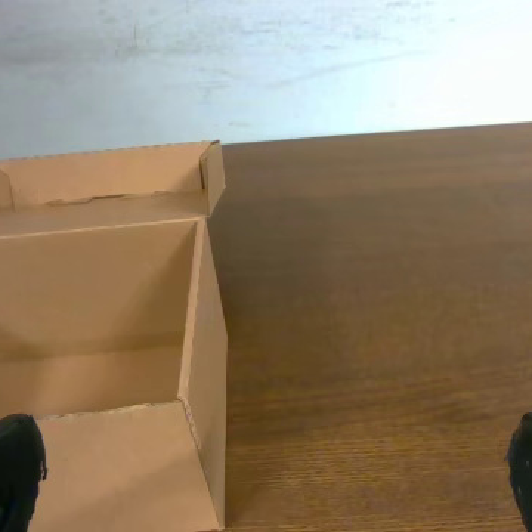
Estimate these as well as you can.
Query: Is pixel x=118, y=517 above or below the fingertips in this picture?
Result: Pixel x=118, y=517 appears below the fingertips in the picture.
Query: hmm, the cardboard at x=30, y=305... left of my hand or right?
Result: Easy: left.
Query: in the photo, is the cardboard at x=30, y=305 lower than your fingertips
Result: No.
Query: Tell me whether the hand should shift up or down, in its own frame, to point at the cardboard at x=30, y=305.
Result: Shift down.
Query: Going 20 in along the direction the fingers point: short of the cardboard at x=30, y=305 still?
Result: no
